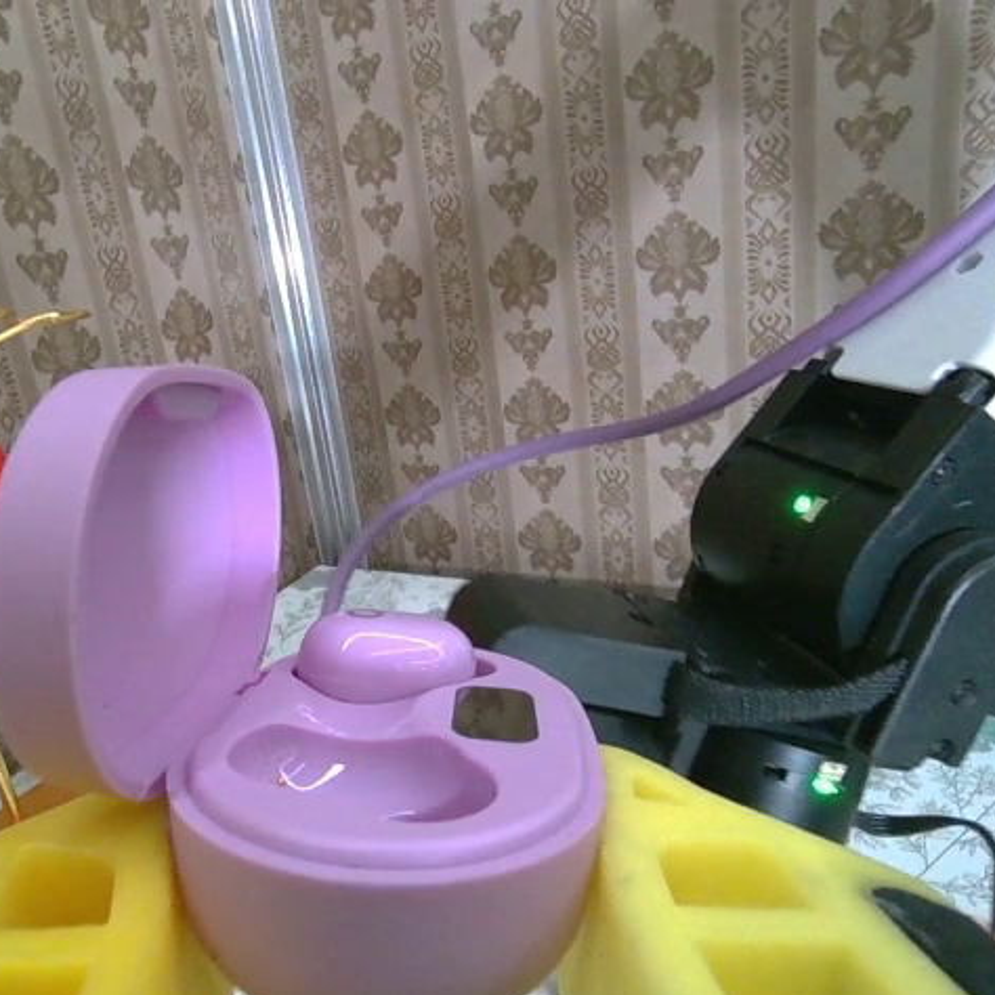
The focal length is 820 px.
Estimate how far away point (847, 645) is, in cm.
18.8
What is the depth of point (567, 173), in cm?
71.2
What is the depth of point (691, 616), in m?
0.23
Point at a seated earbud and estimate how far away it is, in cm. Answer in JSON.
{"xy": [389, 655], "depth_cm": 8.8}
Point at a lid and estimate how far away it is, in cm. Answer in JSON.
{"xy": [131, 578], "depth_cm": 8.1}
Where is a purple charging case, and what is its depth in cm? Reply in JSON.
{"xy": [383, 840], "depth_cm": 5.8}
